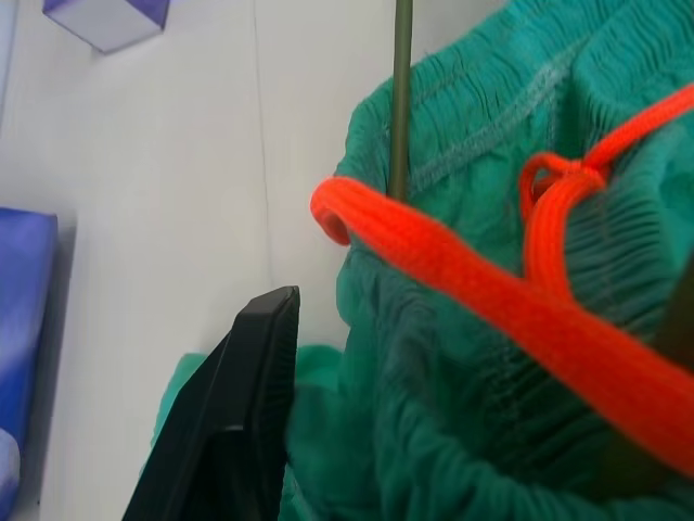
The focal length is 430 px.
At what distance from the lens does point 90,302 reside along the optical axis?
1.099 ft

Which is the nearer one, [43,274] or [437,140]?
[437,140]

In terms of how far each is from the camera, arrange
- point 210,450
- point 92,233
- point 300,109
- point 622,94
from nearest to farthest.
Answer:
point 210,450
point 622,94
point 300,109
point 92,233

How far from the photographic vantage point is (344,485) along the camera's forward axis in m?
0.066

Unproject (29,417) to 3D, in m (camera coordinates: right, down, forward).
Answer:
(-0.248, 0.123, 0.337)

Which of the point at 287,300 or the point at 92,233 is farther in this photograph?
the point at 92,233

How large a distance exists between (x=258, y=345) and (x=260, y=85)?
0.845 feet

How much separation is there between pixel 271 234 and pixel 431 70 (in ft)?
0.524

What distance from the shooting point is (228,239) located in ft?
0.892

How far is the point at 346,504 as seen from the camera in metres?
0.065

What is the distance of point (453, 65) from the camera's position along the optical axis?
0.113 metres

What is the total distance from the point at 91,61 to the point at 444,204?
45.7 centimetres

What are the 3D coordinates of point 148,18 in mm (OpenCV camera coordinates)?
(-170, -211, 369)

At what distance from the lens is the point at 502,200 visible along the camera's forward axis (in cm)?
11.3

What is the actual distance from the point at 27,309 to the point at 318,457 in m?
0.350

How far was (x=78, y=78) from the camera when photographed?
43.1cm

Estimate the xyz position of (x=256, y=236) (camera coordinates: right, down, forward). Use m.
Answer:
(-0.053, -0.016, 0.260)

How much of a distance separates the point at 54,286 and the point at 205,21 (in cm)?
25.5

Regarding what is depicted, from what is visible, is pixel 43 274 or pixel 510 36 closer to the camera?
pixel 510 36

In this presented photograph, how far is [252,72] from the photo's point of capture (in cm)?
29.4

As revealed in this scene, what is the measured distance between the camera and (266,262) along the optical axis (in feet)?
0.825

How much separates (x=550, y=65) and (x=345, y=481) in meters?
0.110

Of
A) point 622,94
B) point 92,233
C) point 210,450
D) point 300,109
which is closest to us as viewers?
point 210,450
